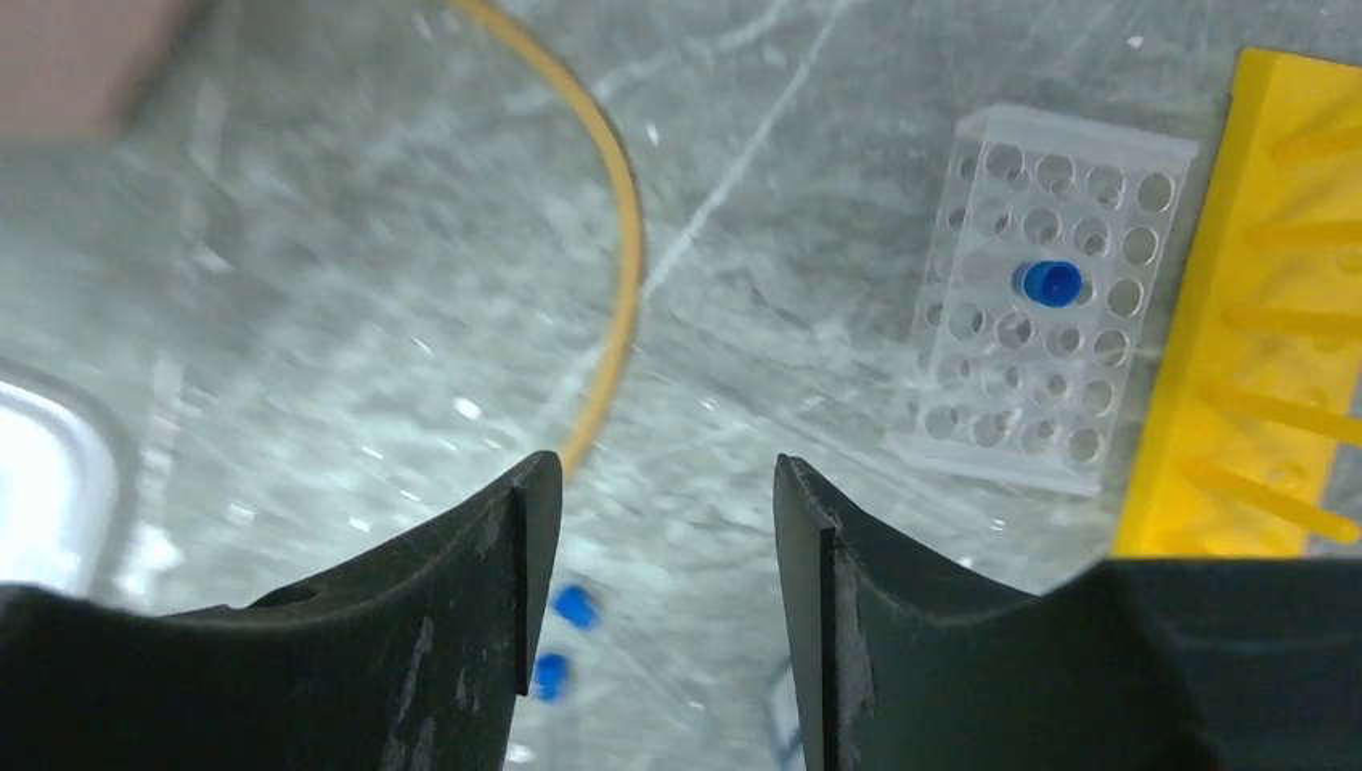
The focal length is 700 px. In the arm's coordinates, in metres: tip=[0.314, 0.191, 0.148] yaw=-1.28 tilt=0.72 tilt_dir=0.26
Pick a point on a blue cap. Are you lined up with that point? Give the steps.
Blue cap: pixel (574, 606)
Spot straight below the gripper: (670, 379)
Error right in the picture ≈ -0.041 m
Error up in the picture ≈ -0.096 m
Picture right, in the arm's axes = (cos(yaw), sin(yaw)) = (cos(-1.28), sin(-1.28)) = (0.287, -0.958)
Picture up, in the arm's axes = (-sin(yaw), cos(yaw)) = (0.958, 0.287)
Move = error right × picture right + error up × picture up = -0.041 × (0.287, -0.958) + (-0.096) × (0.958, 0.287) = (-0.104, 0.012) m
New position = tip + move = (0.314, 0.191) + (-0.104, 0.012) = (0.210, 0.203) m
Distance to move = √((-0.104)² + 0.012²) = 0.105 m
Lined up (within 0.02 m)? 0.105 ≥ 0.02, so no
